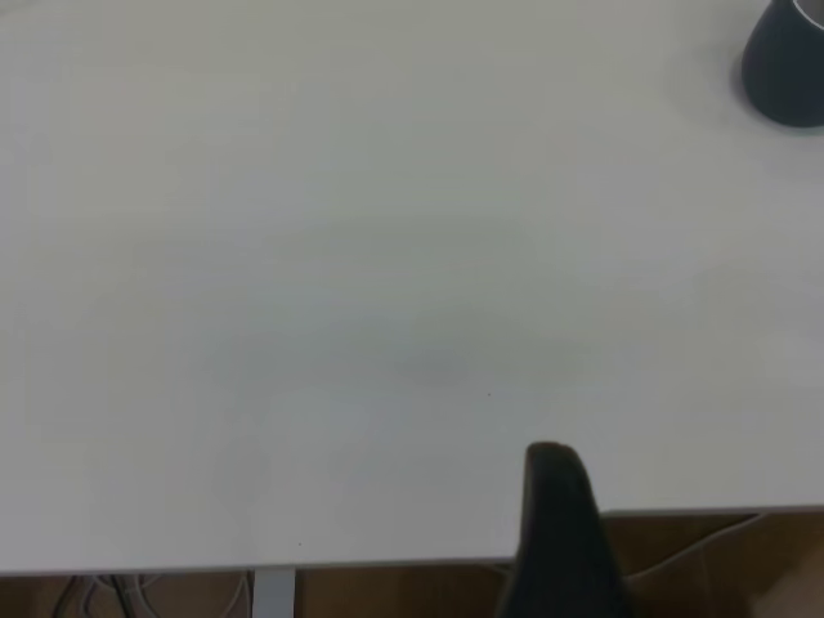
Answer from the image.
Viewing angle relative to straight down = 26 degrees
